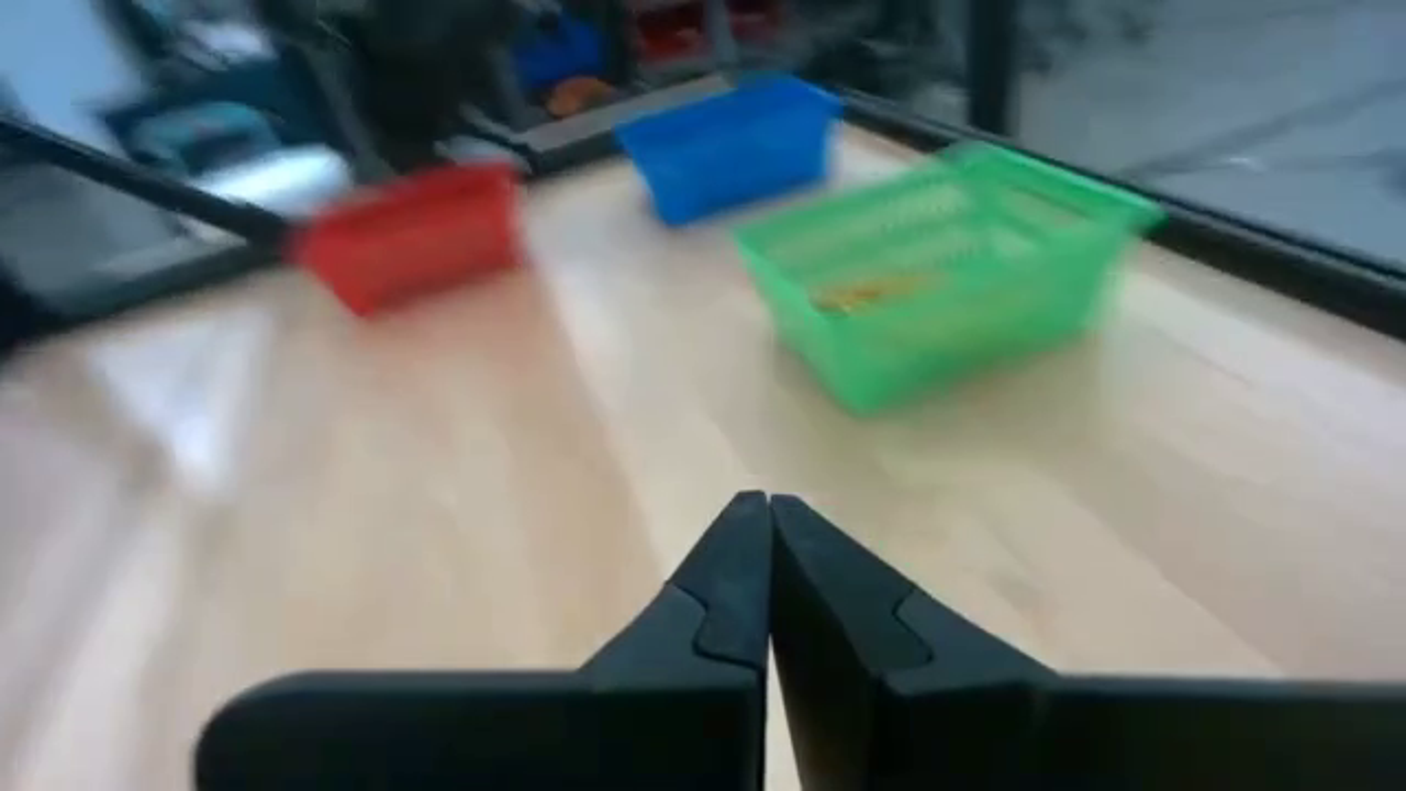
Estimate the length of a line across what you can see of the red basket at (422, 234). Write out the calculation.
Actual size ≈ 13.7 cm
Edge pixels: (313, 271), (513, 203)
Size in pixels = √((513 - 313)² + (271 - 203)²) = 211 px
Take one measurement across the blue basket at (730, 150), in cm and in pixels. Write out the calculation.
Actual size ≈ 14.0 cm
Edge pixels: (644, 177), (836, 114)
Size in pixels = √((836 - 644)² + (177 - 114)²) = 202 px
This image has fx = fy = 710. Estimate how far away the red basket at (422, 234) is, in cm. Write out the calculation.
Depth = focal length × actual size / size in pixels = 710 × 13.7 / 211 = 46.1 cm
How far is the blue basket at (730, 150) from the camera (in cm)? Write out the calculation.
Depth = focal length × actual size / size in pixels = 710 × 14.0 / 202 = 49.2 cm
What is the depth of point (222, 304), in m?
0.595
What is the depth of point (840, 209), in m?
0.358
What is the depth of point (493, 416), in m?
0.371
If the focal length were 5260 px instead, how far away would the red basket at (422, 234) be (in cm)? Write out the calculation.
Depth = focal length × actual size / size in pixels = 5260 × 13.7 / 211 = 341.5 cm
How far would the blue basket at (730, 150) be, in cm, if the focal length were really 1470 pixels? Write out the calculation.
Depth = focal length × actual size / size in pixels = 1470 × 14.0 / 202 = 101.9 cm
